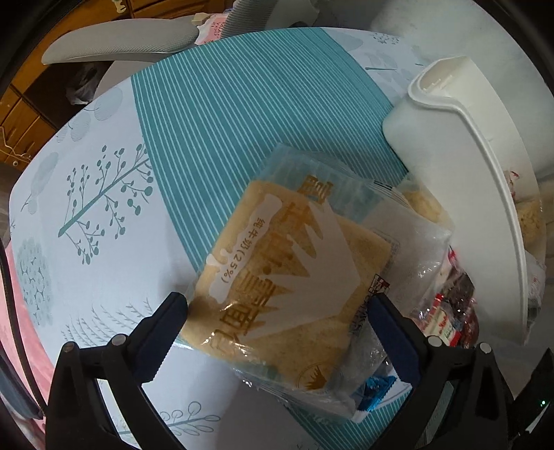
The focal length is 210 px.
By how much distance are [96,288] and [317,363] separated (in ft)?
0.512

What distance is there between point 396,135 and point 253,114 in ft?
0.382

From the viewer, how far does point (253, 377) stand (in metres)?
0.097

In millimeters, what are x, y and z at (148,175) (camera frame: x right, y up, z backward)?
(-90, 42, -127)

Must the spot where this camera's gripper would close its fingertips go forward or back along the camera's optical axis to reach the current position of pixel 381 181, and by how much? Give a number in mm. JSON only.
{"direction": "forward", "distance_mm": 25}

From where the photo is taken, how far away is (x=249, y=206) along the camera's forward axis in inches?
4.47

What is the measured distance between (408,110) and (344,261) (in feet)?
0.400

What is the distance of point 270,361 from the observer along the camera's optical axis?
0.095 metres

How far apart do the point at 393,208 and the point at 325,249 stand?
52 mm

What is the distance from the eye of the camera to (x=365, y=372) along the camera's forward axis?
99 mm

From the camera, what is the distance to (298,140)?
147 mm

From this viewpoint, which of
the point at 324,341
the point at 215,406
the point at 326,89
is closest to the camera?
the point at 324,341

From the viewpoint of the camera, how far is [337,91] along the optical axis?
0.160 m

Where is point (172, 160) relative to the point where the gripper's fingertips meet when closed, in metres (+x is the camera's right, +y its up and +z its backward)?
(-0.072, 0.087, 0.000)

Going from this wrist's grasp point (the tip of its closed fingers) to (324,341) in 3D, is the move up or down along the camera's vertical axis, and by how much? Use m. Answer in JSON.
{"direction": "down", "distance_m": 0.019}

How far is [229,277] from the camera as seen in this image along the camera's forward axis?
0.105 metres

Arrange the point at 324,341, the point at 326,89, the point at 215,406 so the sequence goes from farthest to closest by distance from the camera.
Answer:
the point at 326,89, the point at 215,406, the point at 324,341

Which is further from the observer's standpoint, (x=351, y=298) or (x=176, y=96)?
(x=176, y=96)

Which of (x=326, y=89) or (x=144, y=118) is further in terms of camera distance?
(x=326, y=89)

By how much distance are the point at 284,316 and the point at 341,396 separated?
0.066 m

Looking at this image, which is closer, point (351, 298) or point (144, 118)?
point (351, 298)

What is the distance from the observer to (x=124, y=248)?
0.392 ft

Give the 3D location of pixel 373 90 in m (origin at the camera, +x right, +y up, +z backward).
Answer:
(0.102, 0.151, -0.169)

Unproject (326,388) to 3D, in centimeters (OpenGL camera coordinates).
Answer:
(2.8, -8.5, -9.4)

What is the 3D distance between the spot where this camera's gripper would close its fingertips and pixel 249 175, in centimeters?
7.7

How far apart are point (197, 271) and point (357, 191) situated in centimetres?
10.9

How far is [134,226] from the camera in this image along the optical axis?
0.122 metres
